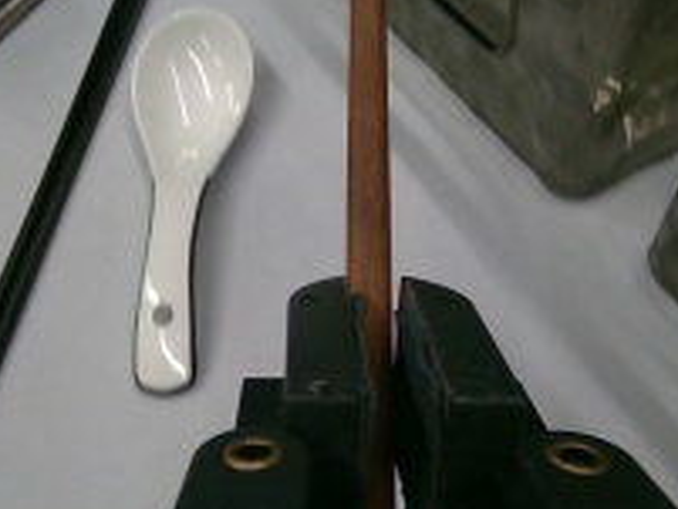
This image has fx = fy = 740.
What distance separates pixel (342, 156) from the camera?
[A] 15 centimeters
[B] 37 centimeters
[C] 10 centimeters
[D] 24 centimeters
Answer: [D] 24 centimeters
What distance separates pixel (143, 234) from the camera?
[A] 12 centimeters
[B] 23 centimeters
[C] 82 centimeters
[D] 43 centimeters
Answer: [B] 23 centimeters
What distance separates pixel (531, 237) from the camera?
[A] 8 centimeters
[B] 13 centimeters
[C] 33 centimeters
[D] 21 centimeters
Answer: [D] 21 centimeters
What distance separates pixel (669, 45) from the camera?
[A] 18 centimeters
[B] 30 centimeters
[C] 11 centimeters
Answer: [A] 18 centimeters
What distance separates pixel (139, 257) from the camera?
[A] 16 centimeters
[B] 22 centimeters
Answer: [B] 22 centimeters
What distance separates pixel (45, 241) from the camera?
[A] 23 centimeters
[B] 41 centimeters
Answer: [A] 23 centimeters
